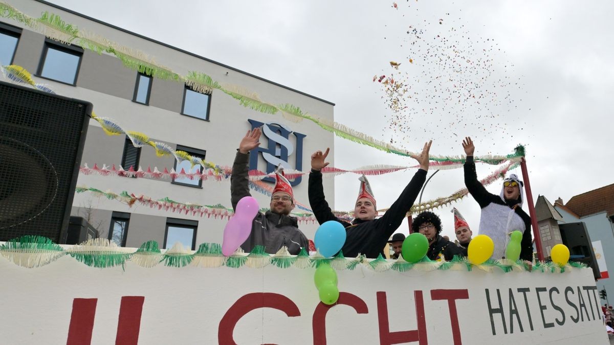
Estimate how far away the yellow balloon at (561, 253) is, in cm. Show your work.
Endpoints: (560, 243), (560, 266)
Physical span: about 18.6 cm
Span in the image = 266 - 243 = 23 px
Focal length: about 340 px
Distance from the camera = focal length * physical span / span in the image = 340 * 18.6 / 23 = 275.0 cm
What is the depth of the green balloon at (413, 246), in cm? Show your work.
Endpoints: (415, 232), (415, 263)
Physical span: about 16.9 cm
Span in the image = 263 - 232 = 31 px
Distance from the camera = focal length * physical span / span in the image = 340 * 16.9 / 31 = 185.4 cm
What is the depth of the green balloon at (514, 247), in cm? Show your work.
Endpoints: (518, 230), (511, 260)
Physical span: about 22.3 cm
Span in the image = sqrt((518 - 511)^2 + (260 - 230)^2) = 31 px
Distance from the camera = focal length * physical span / span in the image = 340 * 22.3 / 31 = 244.6 cm
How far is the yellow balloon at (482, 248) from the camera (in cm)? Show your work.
Endpoints: (479, 234), (479, 265)
Physical span: about 19.3 cm
Span in the image = 265 - 234 = 31 px
Distance from the camera = focal length * physical span / span in the image = 340 * 19.3 / 31 = 211.7 cm
